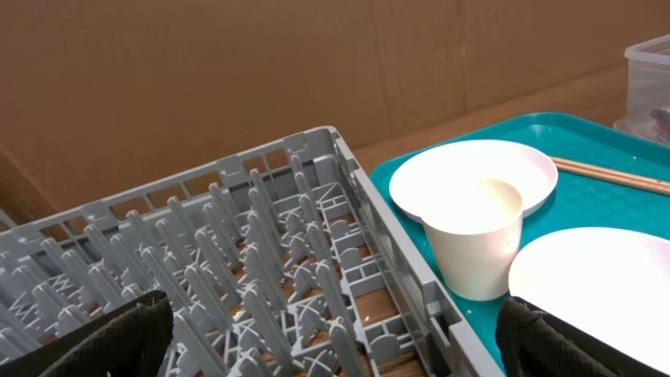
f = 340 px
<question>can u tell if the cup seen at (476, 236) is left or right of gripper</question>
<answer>Right.</answer>
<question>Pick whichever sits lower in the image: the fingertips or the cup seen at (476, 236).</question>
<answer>The fingertips.</answer>
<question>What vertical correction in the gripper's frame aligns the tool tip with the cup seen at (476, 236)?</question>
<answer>5.7 cm down.</answer>
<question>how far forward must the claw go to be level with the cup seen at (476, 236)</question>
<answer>Around 12.2 cm.</answer>
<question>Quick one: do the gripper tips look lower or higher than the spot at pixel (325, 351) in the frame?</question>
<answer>Higher.</answer>
